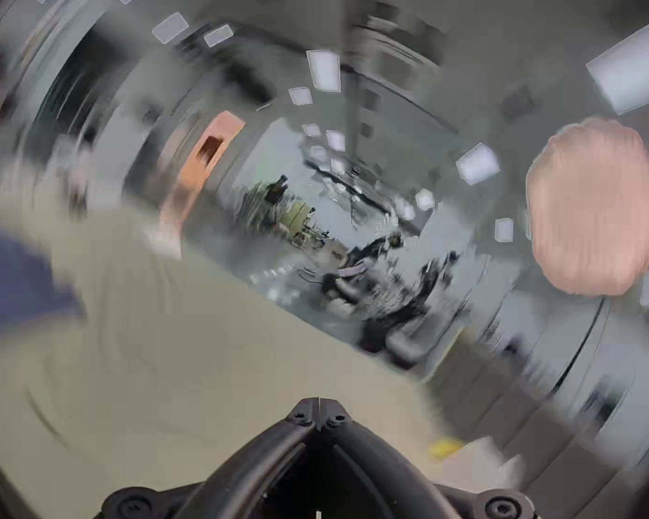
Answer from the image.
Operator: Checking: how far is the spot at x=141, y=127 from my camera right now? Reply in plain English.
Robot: The range from the camera to the spot at x=141, y=127 is 2.16 metres.
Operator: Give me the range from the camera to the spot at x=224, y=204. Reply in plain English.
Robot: The spot at x=224, y=204 sits 6.88 metres from the camera.
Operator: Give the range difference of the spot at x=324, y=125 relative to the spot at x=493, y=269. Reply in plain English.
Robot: The additional distance from the camera to the spot at x=324, y=125, beyond the spot at x=493, y=269, is 4.02 metres.
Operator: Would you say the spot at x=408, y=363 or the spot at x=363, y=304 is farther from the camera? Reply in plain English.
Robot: As for the spot at x=408, y=363 and the spot at x=363, y=304, the farther away is the spot at x=363, y=304.
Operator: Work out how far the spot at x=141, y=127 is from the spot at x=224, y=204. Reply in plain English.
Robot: The actual distance between the spot at x=141, y=127 and the spot at x=224, y=204 is close to 4.79 metres.
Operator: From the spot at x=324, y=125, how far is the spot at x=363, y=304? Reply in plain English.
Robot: The spot at x=324, y=125 and the spot at x=363, y=304 sit about 5.34 metres from each other.
